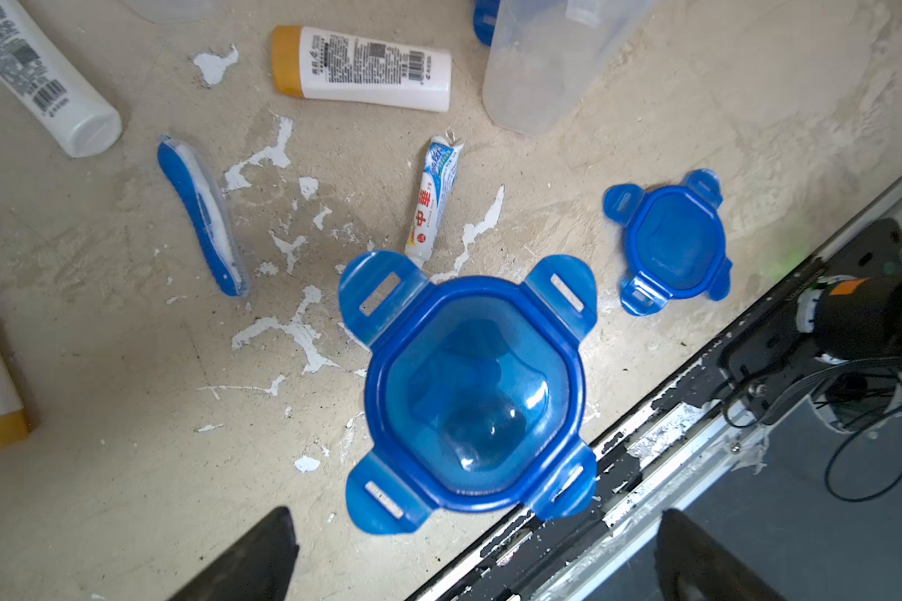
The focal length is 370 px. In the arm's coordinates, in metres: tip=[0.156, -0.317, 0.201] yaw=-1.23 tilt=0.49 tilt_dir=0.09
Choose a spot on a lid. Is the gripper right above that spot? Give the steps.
Lid: at (680, 265)
Spot straight below the gripper: (460, 466)
Gap right in the image ≈ 0.191 m
Gap up in the image ≈ 0.096 m
Image right, in the arm's axes = (cos(yaw), sin(yaw)) = (cos(-1.23), sin(-1.23)) = (0.334, -0.942)
Image up, in the arm's axes = (-sin(yaw), cos(yaw)) = (0.942, 0.334)
Move = gap right · image right + gap up · image up = 0.191 · (0.334, -0.942) + 0.096 · (0.942, 0.334) = (0.154, -0.148) m
New position = tip + move = (0.156, -0.317) + (0.154, -0.148) = (0.310, -0.465) m
Length of the move = √(0.154² + (-0.148)²) = 0.214 m
Lined up (within 0.02 m)? 0.214 ≥ 0.02, so no
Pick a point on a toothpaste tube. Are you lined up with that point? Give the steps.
Toothpaste tube: at (440, 162)
Spot straight below the gripper: (460, 466)
Gap right in the image ≈ -0.002 m
Gap up in the image ≈ 0.161 m
Image right, in the arm's axes = (cos(yaw), sin(yaw)) = (cos(-1.23), sin(-1.23)) = (0.334, -0.942)
Image up, in the arm's axes = (-sin(yaw), cos(yaw)) = (0.942, 0.334)
Move = gap right · image right + gap up · image up = -0.002 · (0.334, -0.942) + 0.161 · (0.942, 0.334) = (0.151, 0.056) m
New position = tip + move = (0.156, -0.317) + (0.151, 0.056) = (0.307, -0.261) m
Length of the move = √(0.151² + 0.056²) = 0.161 m
Lined up (within 0.02 m)? 0.161 ≥ 0.02, so no
